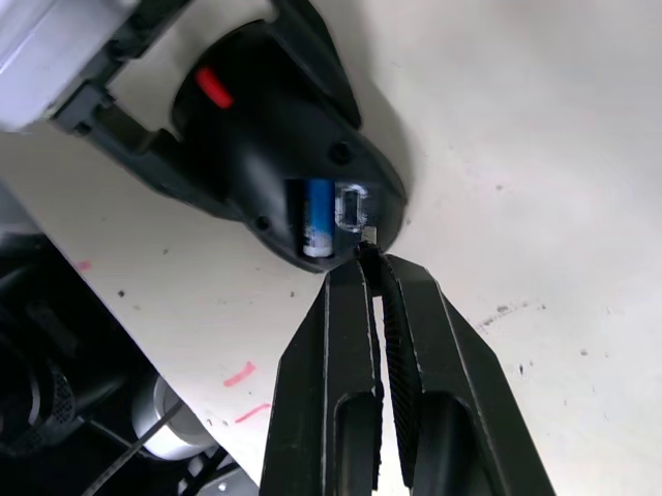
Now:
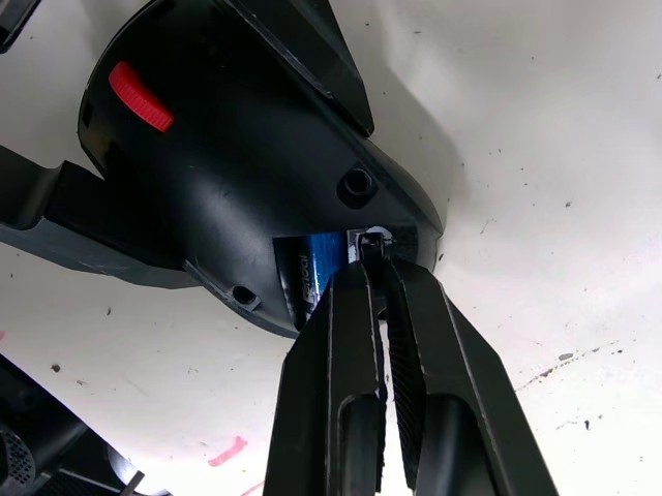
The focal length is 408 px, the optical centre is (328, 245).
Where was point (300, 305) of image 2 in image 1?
[300, 238]
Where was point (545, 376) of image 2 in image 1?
[487, 325]
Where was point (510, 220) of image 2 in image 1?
[459, 197]
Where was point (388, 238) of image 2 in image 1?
[363, 194]
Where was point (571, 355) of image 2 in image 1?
[506, 308]
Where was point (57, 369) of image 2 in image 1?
[122, 294]
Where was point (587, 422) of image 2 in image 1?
[521, 367]
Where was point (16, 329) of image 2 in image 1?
[98, 258]
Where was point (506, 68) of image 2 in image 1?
[456, 89]
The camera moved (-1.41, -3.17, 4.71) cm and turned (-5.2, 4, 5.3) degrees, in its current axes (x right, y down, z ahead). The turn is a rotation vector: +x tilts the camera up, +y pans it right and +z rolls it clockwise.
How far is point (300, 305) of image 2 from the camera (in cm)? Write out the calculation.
In image 1: (300, 238)
Lens distortion: small
Without the rotation = (300, 238) rotated by (5.2, -4, -5.3) degrees = (269, 205)
Disparity in y = 205 - 305 = -100 px
Pixels from centre = 205 - 245 = -40 px
Depth = (focal length * move down - pixels from centre * move ahead) / disparity = (408 * (-3.17) - (-40) * 4.71) / (-100) = (-1293.36 - (-188.4)) / (-100) = -1104.96 / (-100) = 11.0 cm
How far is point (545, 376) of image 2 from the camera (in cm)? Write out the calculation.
In image 1: (487, 325)
Lens distortion: small
Without the rotation = (487, 325) rotated by (5.2, -4, -5.3) degrees = (458, 273)
Disparity in y = 273 - 376 = -103 px
Pixels from centre = 273 - 245 = 28 px
Depth = (focal length * move down - pixels from centre * move ahead) / disparity = (408 * (-3.17) - 28 * 4.71) / (-103) = (-1293.36 - 131.88) / (-103) = -1425.24 / (-103) = 13.8 cm
